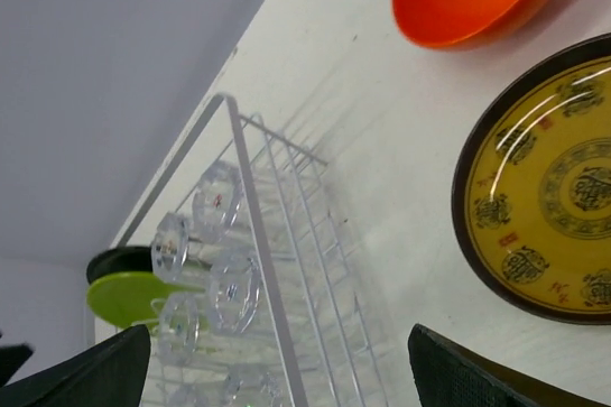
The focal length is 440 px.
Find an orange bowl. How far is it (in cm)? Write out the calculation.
Location: (436, 15)
Edge pixels: (395, 16), (531, 16)
Size in pixels = 531 - 395 = 136 px
Actual size ≈ 7.9 cm
Distance from the camera = focal length · actual size / size in pixels = 440 · 7.9 / 136 = 25.6 cm
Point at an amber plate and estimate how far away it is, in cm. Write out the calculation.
Location: (542, 181)
Edge pixels: (540, 63), (540, 315)
Size in pixels = 315 - 63 = 252 px
Actual size ≈ 14.2 cm
Distance from the camera = focal length · actual size / size in pixels = 440 · 14.2 / 252 = 24.8 cm
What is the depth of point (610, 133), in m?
0.222
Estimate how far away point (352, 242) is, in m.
0.367
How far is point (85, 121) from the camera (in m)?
0.699
